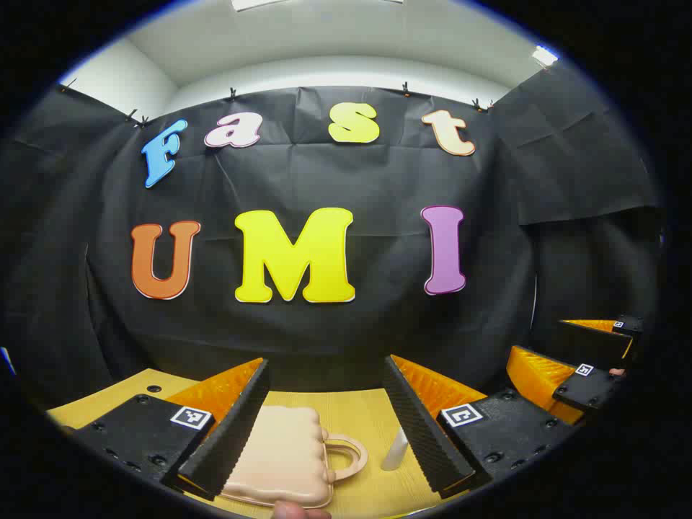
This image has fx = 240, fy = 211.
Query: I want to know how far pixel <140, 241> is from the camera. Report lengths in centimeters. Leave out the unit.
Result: 53.9
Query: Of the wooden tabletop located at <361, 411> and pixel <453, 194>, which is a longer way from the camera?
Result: pixel <453, 194>
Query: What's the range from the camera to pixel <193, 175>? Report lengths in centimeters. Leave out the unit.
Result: 58.1
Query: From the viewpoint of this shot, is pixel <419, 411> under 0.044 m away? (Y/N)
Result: N
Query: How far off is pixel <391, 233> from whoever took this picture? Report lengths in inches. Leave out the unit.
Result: 24.9
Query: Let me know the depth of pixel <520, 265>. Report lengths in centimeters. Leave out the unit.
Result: 65.1
